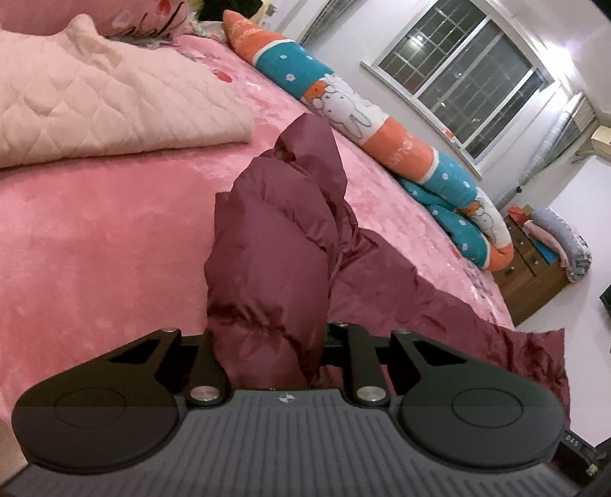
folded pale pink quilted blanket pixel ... (107, 111)
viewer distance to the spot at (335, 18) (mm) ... 1708
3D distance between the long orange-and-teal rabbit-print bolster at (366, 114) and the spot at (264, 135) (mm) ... 491
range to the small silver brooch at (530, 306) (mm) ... small silver brooch not visible
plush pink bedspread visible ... yes
